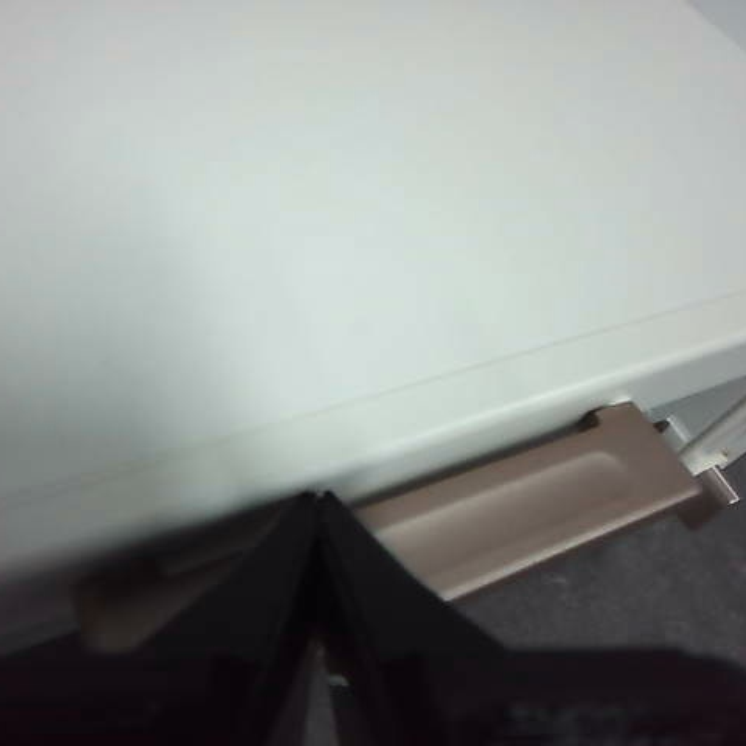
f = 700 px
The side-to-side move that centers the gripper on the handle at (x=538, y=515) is 4.5 cm right.
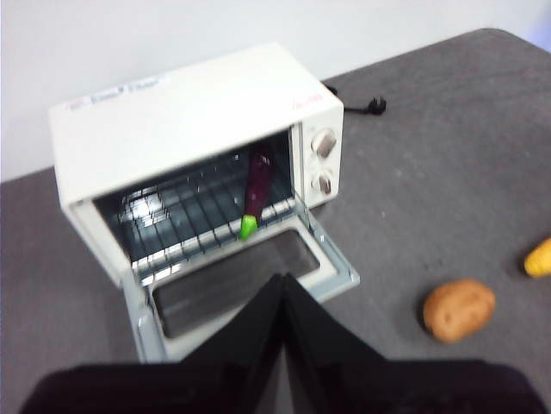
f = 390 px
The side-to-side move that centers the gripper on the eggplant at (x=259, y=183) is 3.3 cm left.
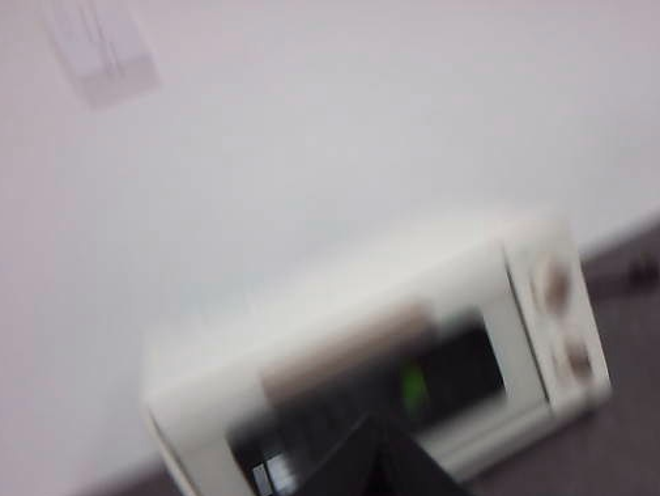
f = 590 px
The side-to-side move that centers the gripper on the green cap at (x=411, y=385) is 2.5 cm right.
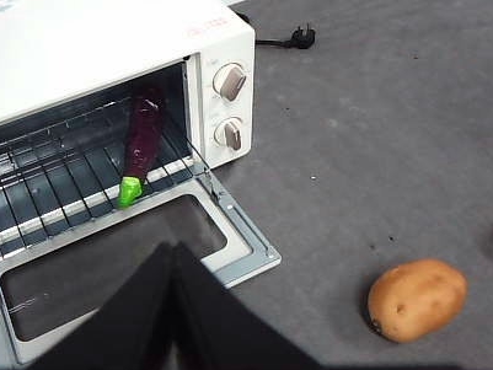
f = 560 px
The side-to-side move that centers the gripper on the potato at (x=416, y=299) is 21.4 cm right.
